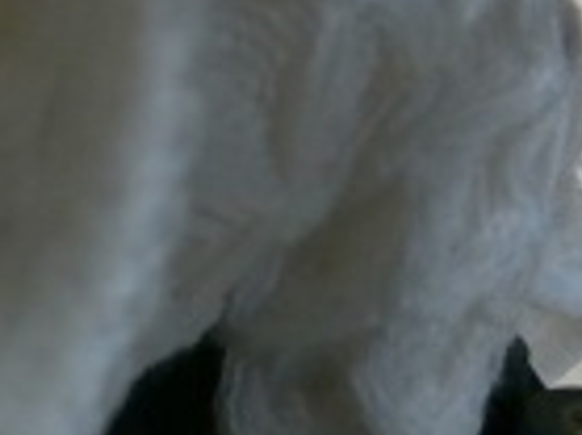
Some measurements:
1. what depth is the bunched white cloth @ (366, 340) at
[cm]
7.1 centimeters
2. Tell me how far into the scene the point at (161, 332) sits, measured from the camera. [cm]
7.1 centimeters
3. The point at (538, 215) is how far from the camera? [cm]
7.6 centimeters
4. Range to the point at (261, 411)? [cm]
7.2 centimeters
